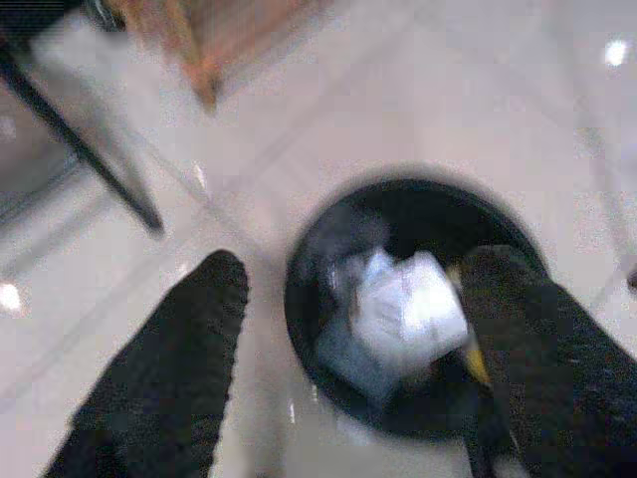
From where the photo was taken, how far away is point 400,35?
0.739 meters

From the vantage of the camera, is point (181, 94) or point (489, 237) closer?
point (489, 237)

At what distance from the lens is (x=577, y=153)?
696 mm

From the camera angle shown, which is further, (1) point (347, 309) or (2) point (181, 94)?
(2) point (181, 94)

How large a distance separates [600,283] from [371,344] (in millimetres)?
432

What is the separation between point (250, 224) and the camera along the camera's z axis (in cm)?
63.0

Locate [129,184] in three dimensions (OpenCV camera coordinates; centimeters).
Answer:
(-29.9, -8.6, 62.6)

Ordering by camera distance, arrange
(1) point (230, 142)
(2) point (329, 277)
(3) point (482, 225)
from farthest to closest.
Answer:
(1) point (230, 142), (2) point (329, 277), (3) point (482, 225)

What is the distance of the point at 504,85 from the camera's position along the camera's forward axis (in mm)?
735

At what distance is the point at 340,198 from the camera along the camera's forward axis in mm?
386

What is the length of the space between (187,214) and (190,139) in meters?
0.127

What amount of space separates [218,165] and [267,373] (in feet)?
1.089

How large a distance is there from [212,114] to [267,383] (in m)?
0.438

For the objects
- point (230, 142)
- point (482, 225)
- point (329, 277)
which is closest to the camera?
point (482, 225)

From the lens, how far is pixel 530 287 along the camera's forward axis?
0.248 ft

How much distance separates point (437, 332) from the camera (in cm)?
45.4

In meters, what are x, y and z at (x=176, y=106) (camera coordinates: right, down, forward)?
(-0.240, -0.223, 0.665)

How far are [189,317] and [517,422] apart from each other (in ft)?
0.203

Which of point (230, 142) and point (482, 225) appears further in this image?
point (230, 142)

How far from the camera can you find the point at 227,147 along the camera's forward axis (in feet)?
2.155

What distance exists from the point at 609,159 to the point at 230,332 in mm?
820

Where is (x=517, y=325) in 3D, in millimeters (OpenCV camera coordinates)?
(37, 16, 74)

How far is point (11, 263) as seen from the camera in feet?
1.961
